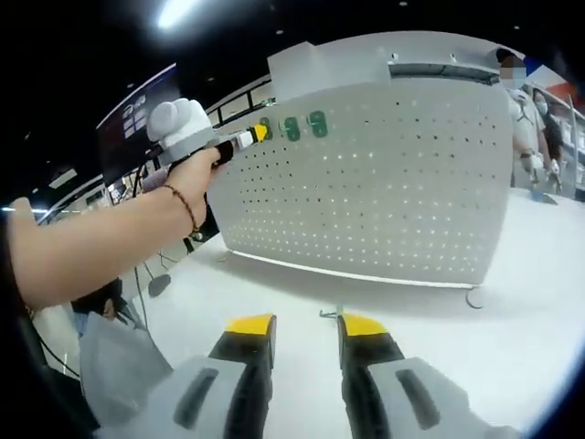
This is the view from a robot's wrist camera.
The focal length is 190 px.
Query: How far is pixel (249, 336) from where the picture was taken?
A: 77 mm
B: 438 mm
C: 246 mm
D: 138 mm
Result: A
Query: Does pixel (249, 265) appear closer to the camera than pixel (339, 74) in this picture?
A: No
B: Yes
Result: B
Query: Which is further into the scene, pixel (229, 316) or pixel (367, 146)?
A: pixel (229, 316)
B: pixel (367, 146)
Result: A
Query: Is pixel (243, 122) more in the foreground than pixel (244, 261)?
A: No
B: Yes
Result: B
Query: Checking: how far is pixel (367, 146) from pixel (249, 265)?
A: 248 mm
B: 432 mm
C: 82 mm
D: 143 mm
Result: B
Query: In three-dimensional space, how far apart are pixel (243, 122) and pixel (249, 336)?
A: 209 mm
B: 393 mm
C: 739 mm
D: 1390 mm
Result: B
